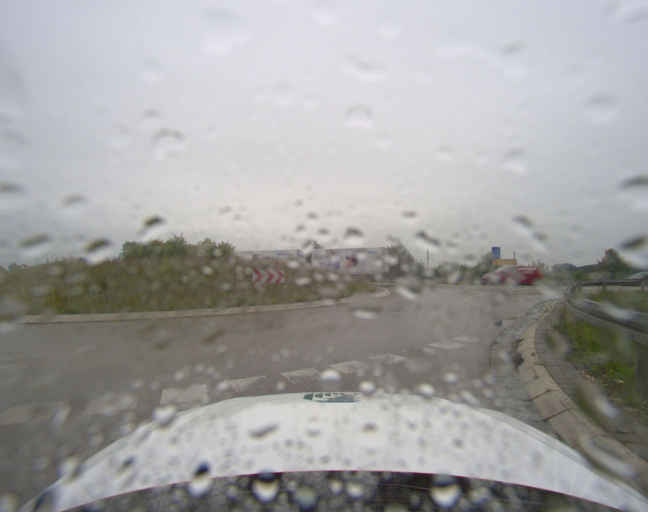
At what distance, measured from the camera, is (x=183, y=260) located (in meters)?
18.0

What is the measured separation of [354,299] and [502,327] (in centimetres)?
717

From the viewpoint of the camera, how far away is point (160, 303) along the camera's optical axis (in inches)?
445

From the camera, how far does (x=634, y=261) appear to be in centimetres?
3991

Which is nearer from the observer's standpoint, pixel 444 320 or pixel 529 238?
pixel 444 320

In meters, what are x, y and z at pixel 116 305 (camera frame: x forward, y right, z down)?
(11.91, -7.19, 1.69)

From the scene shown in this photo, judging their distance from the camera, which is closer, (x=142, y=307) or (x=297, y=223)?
(x=142, y=307)

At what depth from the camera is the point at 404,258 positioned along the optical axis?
139ft

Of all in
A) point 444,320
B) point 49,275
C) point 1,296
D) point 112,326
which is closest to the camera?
point 444,320

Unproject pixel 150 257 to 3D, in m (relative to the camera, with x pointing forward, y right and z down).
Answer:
(19.44, -9.78, 0.07)

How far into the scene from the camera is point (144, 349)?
20.7ft

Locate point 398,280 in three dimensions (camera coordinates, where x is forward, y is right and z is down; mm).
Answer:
(36931, 8068, 2630)

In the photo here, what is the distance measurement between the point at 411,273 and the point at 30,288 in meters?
36.0

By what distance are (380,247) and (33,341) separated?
1082 inches

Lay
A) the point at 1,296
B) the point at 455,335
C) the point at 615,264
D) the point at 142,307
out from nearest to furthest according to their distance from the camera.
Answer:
1. the point at 455,335
2. the point at 142,307
3. the point at 1,296
4. the point at 615,264

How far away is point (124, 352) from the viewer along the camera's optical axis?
6092 mm

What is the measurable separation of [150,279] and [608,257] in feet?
161

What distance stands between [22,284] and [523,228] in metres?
29.2

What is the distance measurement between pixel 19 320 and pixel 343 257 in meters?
26.3

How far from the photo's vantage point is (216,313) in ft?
35.4

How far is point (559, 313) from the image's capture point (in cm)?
673

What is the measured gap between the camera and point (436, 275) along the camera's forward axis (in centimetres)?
4153

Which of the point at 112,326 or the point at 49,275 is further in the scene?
the point at 49,275
